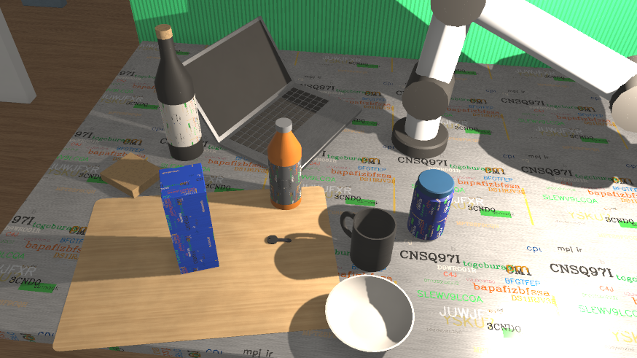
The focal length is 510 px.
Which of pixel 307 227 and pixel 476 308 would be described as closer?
pixel 476 308

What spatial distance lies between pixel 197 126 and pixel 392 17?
0.657 m

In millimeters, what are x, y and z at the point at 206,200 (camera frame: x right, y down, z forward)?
(-179, 34, 818)

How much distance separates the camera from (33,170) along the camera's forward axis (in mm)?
2307

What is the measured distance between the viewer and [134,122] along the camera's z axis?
125.3cm

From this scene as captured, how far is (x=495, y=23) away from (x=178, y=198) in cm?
63.7

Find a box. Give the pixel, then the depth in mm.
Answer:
(131, 175), 1079 mm

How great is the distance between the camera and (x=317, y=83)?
1.399 meters

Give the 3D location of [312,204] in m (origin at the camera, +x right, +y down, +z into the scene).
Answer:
(-0.013, 0.053, 1.057)

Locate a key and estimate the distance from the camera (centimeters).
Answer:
(276, 239), 98.1 centimeters

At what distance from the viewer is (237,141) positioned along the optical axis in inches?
46.62

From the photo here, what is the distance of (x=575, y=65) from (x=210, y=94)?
0.751 m

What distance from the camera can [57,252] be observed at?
952mm

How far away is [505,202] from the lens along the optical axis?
1075 millimetres

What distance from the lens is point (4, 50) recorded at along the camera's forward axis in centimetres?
247.8

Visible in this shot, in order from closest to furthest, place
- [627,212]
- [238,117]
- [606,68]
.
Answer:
[606,68] < [627,212] < [238,117]

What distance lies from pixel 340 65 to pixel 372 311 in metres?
0.815

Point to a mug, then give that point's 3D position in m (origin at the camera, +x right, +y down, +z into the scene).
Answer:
(366, 247), at (0.084, 0.119, 0.892)

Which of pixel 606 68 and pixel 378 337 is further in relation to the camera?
pixel 606 68

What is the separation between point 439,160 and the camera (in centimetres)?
117.2
